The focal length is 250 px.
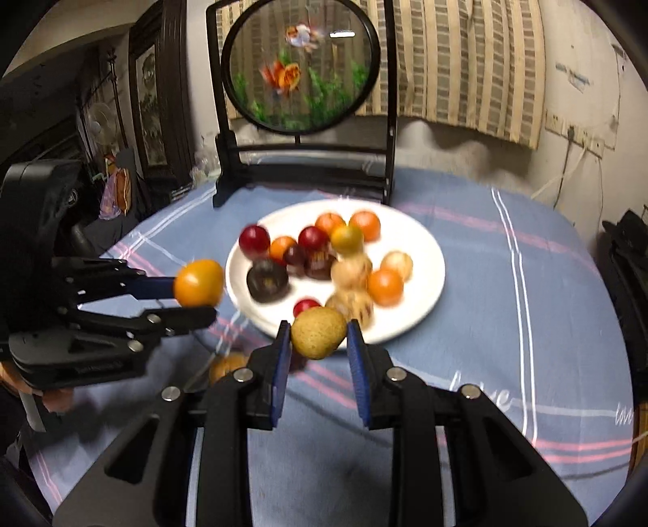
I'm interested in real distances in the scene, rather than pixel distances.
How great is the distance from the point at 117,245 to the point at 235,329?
1.191 feet

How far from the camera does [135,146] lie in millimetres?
1406

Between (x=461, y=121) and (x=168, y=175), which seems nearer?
(x=461, y=121)

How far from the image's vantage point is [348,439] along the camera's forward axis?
16.1 centimetres

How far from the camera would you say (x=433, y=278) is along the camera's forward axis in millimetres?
253

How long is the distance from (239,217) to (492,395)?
17.25 inches

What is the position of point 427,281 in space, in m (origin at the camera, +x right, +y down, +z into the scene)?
(0.118, 0.018, 0.258)

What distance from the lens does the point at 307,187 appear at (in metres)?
0.50

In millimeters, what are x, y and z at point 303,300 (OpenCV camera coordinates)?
(-16, 33, 229)

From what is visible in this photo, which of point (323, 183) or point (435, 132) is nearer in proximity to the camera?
point (323, 183)

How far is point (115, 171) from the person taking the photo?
1.38 m

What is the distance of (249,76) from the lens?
356 millimetres

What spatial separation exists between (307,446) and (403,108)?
103.1cm

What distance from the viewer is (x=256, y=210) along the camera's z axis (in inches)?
16.91

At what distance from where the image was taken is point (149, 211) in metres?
1.70

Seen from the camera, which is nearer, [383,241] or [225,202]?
[383,241]

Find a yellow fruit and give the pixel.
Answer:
[319, 333]

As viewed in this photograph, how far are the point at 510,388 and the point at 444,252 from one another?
0.20 m
